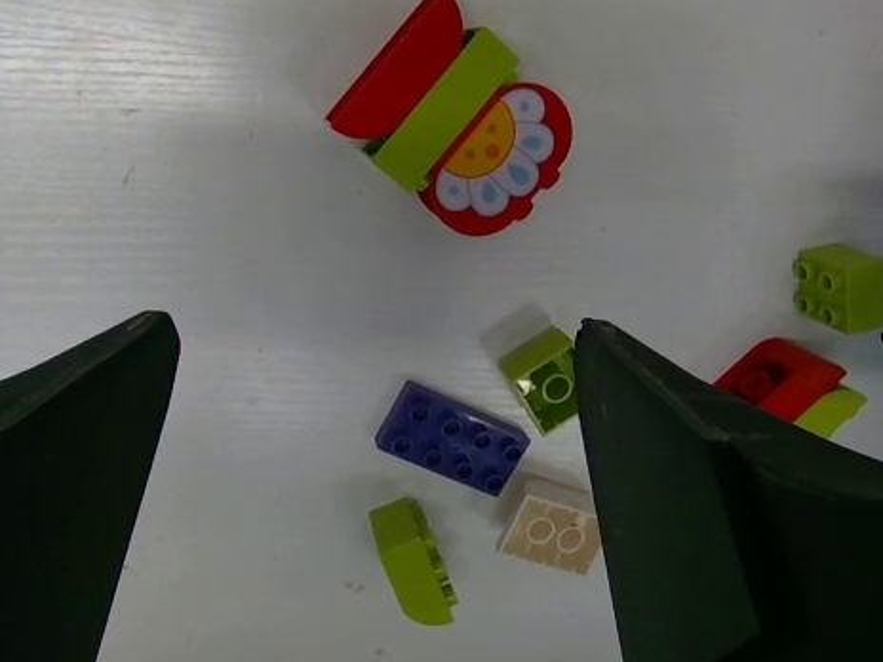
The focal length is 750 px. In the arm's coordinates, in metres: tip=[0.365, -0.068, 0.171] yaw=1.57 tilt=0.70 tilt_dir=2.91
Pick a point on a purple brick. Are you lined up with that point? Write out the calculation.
Purple brick: pixel (436, 432)
Where the gripper would land if lowered vertically: (308, 212)
Offset right in the image ~ 0.053 m
Offset up in the image ~ -0.097 m
Image right, in the arm's axes = (cos(yaw), sin(yaw)) = (cos(1.57), sin(1.57)) = (0.001, 1.000)
Image up, in the arm's axes = (-sin(yaw), cos(yaw)) = (-1.000, 0.001)
Move = offset right * image right + offset up * image up = 0.053 * (0.001, 1.000) + (-0.097) * (-1.000, 0.001) = (0.097, 0.053) m
New position = tip + move = (0.365, -0.068) + (0.097, 0.053) = (0.462, -0.015) m
Distance to move = sqrt(0.097**2 + 0.053**2) = 0.111 m
Lined up (within 0.02 m)? 0.111 >= 0.02, so no
